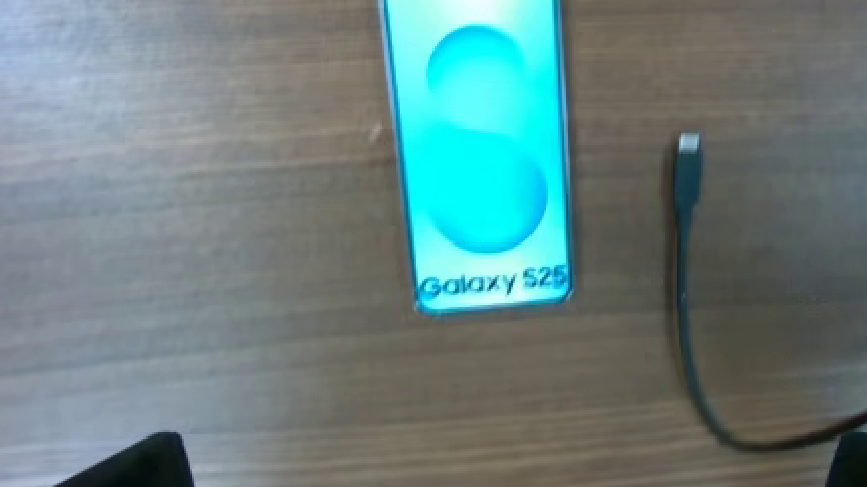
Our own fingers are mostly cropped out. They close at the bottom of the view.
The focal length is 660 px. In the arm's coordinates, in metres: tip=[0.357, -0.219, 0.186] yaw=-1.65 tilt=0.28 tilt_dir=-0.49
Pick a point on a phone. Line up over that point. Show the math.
Phone: at (469, 9)
Going straight down, the gripper lands at: (461, 225)
Gap right in the image ~ 0.003 m
Gap up in the image ~ 0.089 m
Image right, in the arm's axes = (cos(yaw), sin(yaw)) = (cos(-1.65), sin(-1.65)) = (-0.079, -0.997)
Image up, in the arm's axes = (-sin(yaw), cos(yaw)) = (0.997, -0.079)
Move = gap right * image right + gap up * image up = 0.003 * (-0.079, -0.997) + 0.089 * (0.997, -0.079) = (0.088, -0.010) m
New position = tip + move = (0.357, -0.219) + (0.088, -0.010) = (0.445, -0.229) m
Length of the move = sqrt(0.088**2 + (-0.010)**2) = 0.089 m
Lined up to begin with (within 0.02 m)? 0.089 >= 0.02, so no
